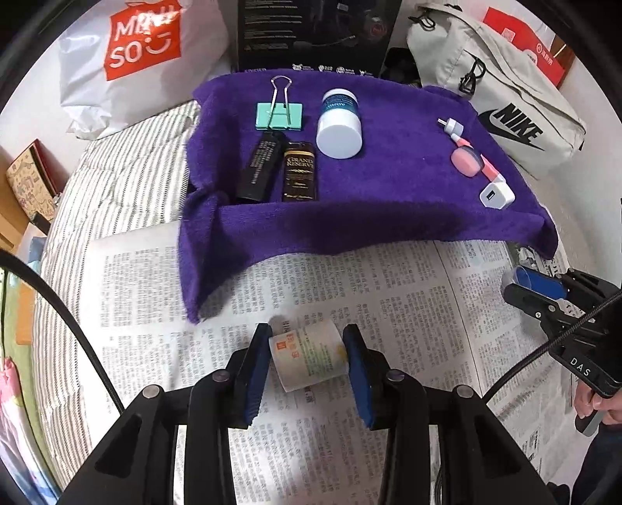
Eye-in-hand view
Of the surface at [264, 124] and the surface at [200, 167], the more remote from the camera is the surface at [264, 124].
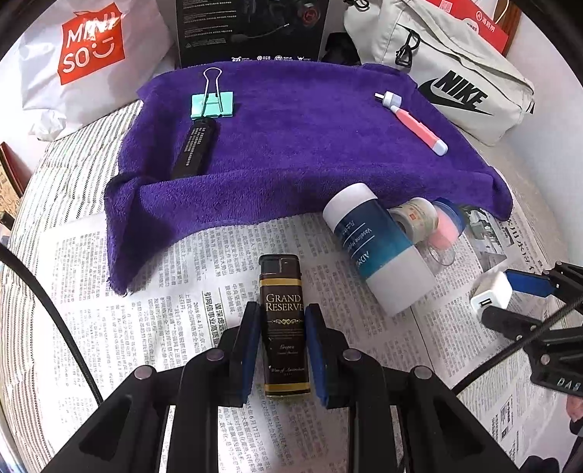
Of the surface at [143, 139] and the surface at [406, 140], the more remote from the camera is the surface at [406, 140].
